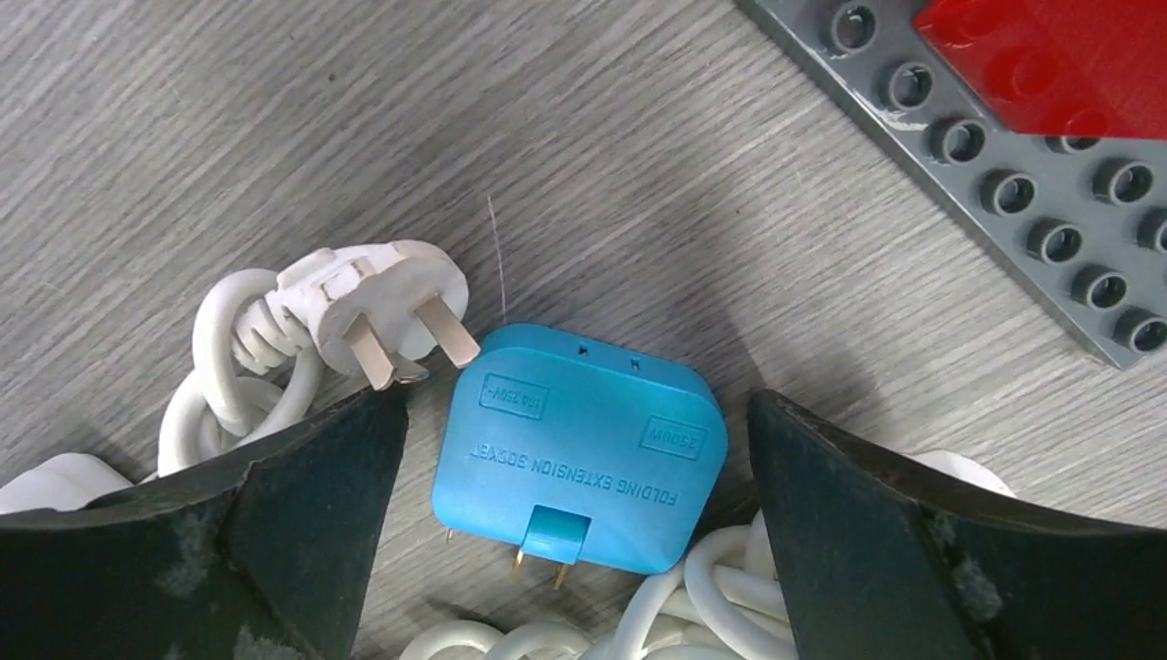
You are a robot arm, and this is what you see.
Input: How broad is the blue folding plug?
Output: 6.4 cm.
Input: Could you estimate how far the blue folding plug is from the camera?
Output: 13.8 cm.
